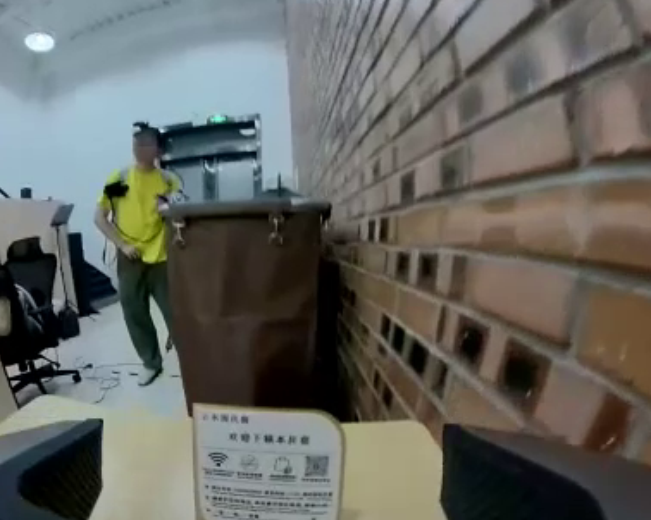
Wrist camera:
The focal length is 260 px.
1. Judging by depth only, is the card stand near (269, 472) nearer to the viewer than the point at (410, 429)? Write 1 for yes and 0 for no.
1
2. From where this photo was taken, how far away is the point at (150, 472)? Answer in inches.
7.5 inches
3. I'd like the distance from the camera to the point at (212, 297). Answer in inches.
21.3 inches
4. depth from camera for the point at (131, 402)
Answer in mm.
1117 millimeters
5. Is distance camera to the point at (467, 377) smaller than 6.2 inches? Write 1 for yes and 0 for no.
0
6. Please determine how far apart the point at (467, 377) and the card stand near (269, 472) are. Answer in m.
0.210 meters
